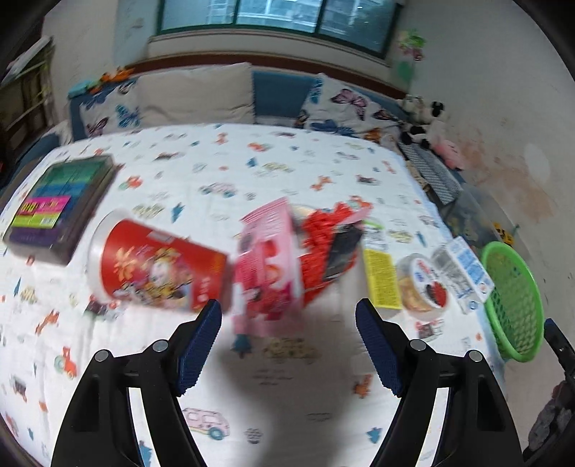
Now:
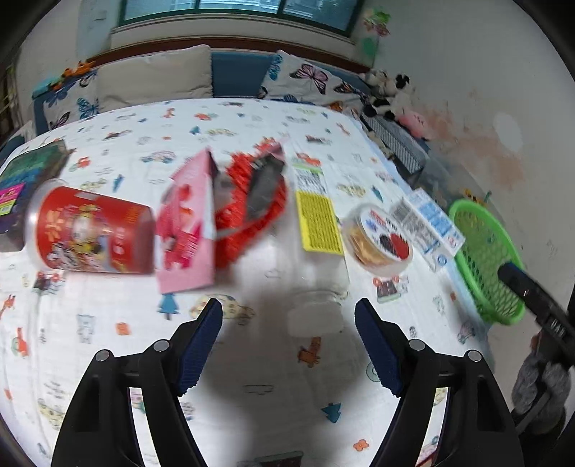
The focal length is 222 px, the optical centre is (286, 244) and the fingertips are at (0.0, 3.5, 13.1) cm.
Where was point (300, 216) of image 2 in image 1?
[369, 274]
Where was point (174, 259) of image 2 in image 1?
[259, 310]
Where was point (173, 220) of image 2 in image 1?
[257, 273]
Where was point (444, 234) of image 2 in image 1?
[477, 281]
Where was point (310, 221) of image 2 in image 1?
[377, 279]
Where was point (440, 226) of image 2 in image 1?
[475, 273]
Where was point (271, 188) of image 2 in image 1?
[352, 254]
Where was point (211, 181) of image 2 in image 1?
[294, 240]
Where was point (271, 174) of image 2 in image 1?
[352, 240]
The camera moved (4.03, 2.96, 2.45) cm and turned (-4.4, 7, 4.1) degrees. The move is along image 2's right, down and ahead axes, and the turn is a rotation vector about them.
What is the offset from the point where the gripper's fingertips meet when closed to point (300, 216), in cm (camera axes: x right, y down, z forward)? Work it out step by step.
Match in image 1: (369, 274)
Lens distortion: too large to triangulate
Estimated depth ≈ 17.1 cm
Right of the camera = (x - centre x) × depth / focal length = (300 - 286) × 17.1 / 222 = 1.1 cm
Down from the camera = (y - centre y) × depth / focal length = (216 - 244) × 17.1 / 222 = -2.2 cm
Offset = (right, down, depth) - fingertips = (1.1, -2.2, 17.1) - (0.0, 3.5, 13.1) = (1.1, -5.7, 4.0) cm
If I closed now, would that point be between the fingertips? no
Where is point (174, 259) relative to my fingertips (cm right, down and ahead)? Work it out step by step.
Match in image 1: (259, 310)
Lens distortion: too large to triangulate
Estimated depth ≈ 14.4 cm
Right of the camera ≈ -8.1 cm
Down from the camera ≈ 1.0 cm
Offset = (right, down, depth) - fingertips = (-8.1, 1.0, 14.4) - (0.0, 3.5, 13.1) = (-8.1, -2.5, 1.3) cm
If I closed now, would that point be between the fingertips? no
